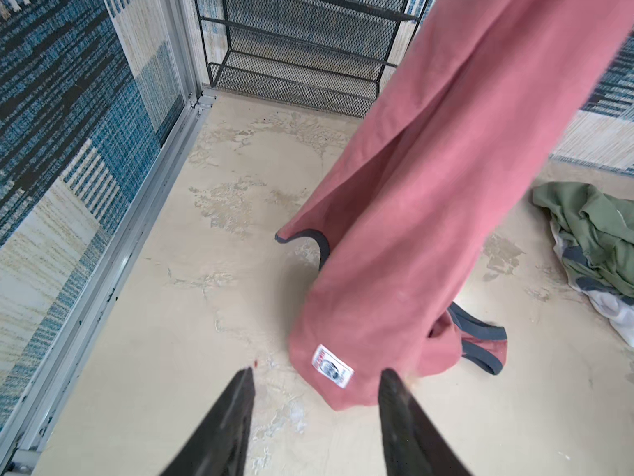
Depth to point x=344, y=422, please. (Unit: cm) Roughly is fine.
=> ~36cm.
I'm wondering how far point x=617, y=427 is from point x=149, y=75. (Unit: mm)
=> ~908mm.
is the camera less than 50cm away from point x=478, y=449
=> Yep.
